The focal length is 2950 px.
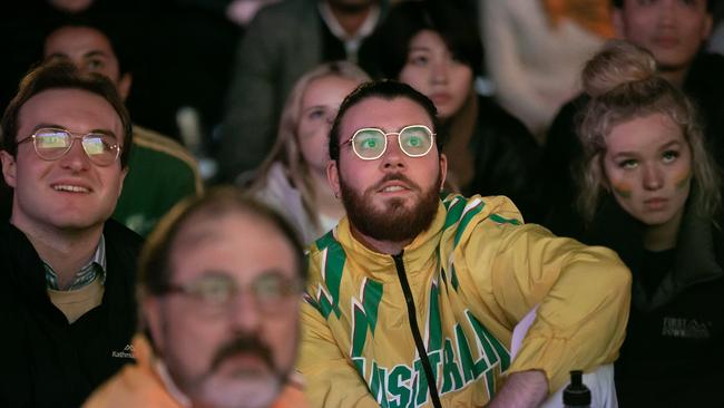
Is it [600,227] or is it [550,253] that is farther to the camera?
[600,227]

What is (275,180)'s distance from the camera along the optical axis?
1075cm

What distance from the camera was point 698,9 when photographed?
35.6 ft

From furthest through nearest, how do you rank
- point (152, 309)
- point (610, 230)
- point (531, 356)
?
1. point (610, 230)
2. point (531, 356)
3. point (152, 309)

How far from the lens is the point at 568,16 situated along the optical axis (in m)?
12.0

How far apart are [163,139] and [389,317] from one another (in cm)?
287

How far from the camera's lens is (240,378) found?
206 inches

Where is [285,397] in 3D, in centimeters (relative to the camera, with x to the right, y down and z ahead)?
(-15, 37, 560)

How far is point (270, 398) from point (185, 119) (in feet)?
23.5

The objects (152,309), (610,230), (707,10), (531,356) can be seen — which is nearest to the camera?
(152,309)

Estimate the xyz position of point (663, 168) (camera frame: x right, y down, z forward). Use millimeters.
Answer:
(942, -110, 9211)

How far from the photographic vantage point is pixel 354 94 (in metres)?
8.36

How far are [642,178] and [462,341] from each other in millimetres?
1368

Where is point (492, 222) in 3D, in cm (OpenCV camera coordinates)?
(36, 5, 813)

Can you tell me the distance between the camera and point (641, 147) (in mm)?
9227

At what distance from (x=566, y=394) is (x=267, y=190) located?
153 inches

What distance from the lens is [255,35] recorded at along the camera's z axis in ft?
38.8

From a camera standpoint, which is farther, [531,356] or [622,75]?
[622,75]

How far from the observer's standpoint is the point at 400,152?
798cm

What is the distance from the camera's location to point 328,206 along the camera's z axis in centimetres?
1059

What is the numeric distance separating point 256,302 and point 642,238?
410 centimetres

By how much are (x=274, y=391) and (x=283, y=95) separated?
646cm

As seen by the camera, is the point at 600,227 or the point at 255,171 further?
the point at 255,171
